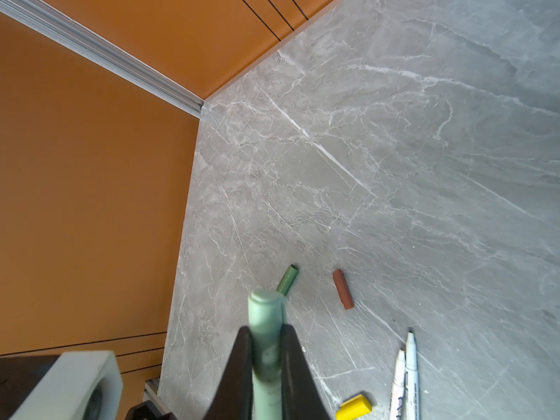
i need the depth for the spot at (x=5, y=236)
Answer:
414mm
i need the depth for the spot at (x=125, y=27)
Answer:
500mm
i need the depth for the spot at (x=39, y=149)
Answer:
455mm
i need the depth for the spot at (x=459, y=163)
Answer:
240mm
